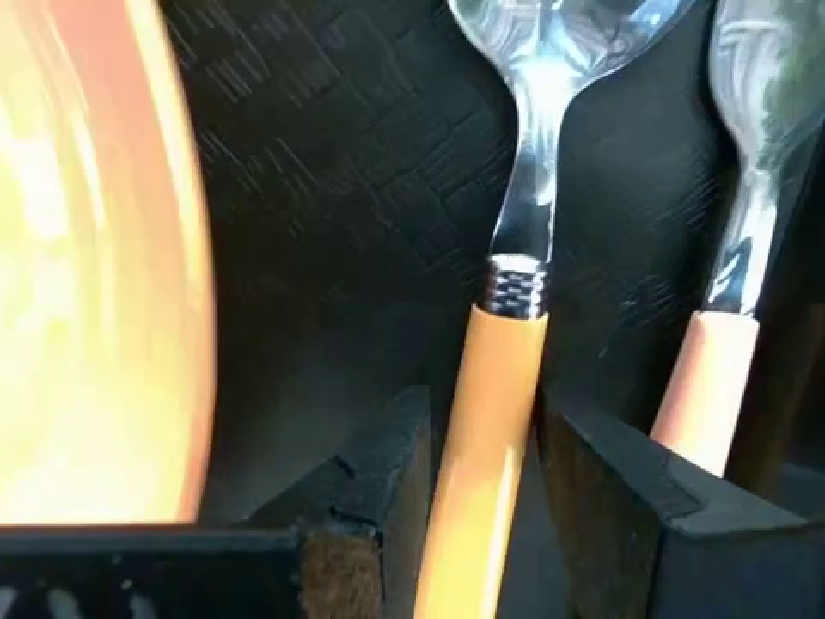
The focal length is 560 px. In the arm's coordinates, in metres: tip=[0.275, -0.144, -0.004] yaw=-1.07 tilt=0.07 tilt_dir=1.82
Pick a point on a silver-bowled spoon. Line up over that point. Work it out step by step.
Silver-bowled spoon: pixel (499, 372)
Where the gripper would land: (491, 406)
Offset right in the image ≈ 0.001 m
Offset up in the image ≈ 0.012 m
Image right, in the arm's axes = (cos(yaw), sin(yaw)) = (cos(-1.07), sin(-1.07)) = (0.480, -0.877)
Image up, in the arm's axes = (-sin(yaw), cos(yaw)) = (0.877, 0.480)
Move = offset right × image right + offset up × image up = 0.001 × (0.480, -0.877) + 0.012 × (0.877, 0.480) = (0.011, 0.005) m
Goal = tip + move = (0.275, -0.144) + (0.011, 0.005) = (0.286, -0.139) m
Length of the move = √(0.011² + 0.005²) = 0.012 m
Lined up to begin with (within 0.02 m)? 0.012 < 0.02, so yes
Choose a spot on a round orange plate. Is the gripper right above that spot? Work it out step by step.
Round orange plate: pixel (16, 258)
Where the gripper would land: (491, 406)
Offset right in the image ≈ -0.087 m
Offset up in the image ≈ 0.029 m
Image right, in the arm's axes = (cos(yaw), sin(yaw)) = (cos(-1.07), sin(-1.07)) = (0.480, -0.877)
Image up, in the arm's axes = (-sin(yaw), cos(yaw)) = (0.877, 0.480)
Move = offset right × image right + offset up × image up = -0.087 × (0.480, -0.877) + 0.029 × (0.877, 0.480) = (-0.016, 0.090) m
Goal = tip + move = (0.275, -0.144) + (-0.016, 0.090) = (0.259, -0.054) m
Length of the move = √((-0.016)² + 0.090²) = 0.091 m
Lined up (within 0.02 m)? 0.091 ≥ 0.02, so no
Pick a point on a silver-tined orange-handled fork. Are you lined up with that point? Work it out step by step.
Silver-tined orange-handled fork: pixel (708, 387)
Where the gripper would land: (491, 406)
Offset right in the image ≈ 0.037 m
Offset up in the image ≈ 0.009 m
Image right, in the arm's axes = (cos(yaw), sin(yaw)) = (cos(-1.07), sin(-1.07)) = (0.480, -0.877)
Image up, in the arm's axes = (-sin(yaw), cos(yaw)) = (0.877, 0.480)
Move = offset right × image right + offset up × image up = 0.037 × (0.480, -0.877) + 0.009 × (0.877, 0.480) = (0.026, -0.028) m
Goal = tip + move = (0.275, -0.144) + (0.026, -0.028) = (0.301, -0.172) m
Length of the move = √(0.026² + (-0.028)²) = 0.038 m
Lined up (within 0.02 m)? 0.038 ≥ 0.02, so no
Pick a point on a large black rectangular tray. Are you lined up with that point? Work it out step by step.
Large black rectangular tray: pixel (322, 205)
Where the gripper would land: (491, 406)
Offset right in the image ≈ -0.031 m
Offset up in the image ≈ 0.039 m
Image right, in the arm's axes = (cos(yaw), sin(yaw)) = (cos(-1.07), sin(-1.07)) = (0.480, -0.877)
Image up, in the arm's axes = (-sin(yaw), cos(yaw)) = (0.877, 0.480)
Move = offset right × image right + offset up × image up = -0.031 × (0.480, -0.877) + 0.039 × (0.877, 0.480) = (0.019, 0.046) m
Goal = tip + move = (0.275, -0.144) + (0.019, 0.046) = (0.294, -0.098) m
Length of the move = √(0.019² + 0.046²) = 0.050 m
Lined up (within 0.02 m)? 0.050 ≥ 0.02, so no
